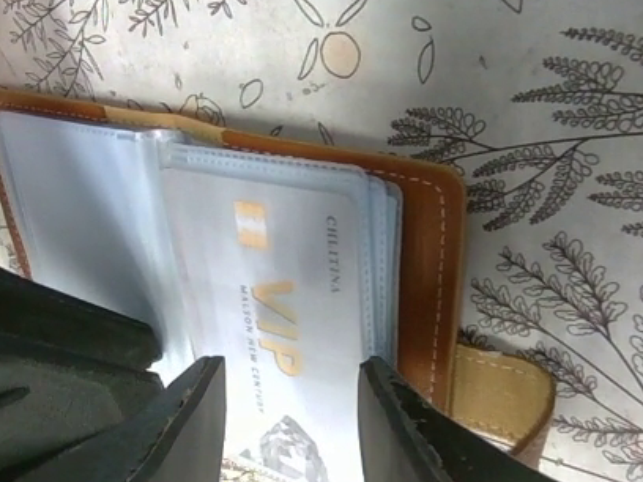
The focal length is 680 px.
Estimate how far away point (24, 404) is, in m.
0.17
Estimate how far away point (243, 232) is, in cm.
15.7
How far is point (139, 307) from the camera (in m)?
0.20
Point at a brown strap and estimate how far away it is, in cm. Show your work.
Pixel: (501, 404)
Edge pixels: (452, 392), (548, 417)
Size in the image = √((548 − 452)² + (417 − 392)²) = 99 px
Physical size ≈ 2.2 cm
Depth = focal length × physical size ÷ size in the image = 680 × 2.2 ÷ 99 = 15.1 cm
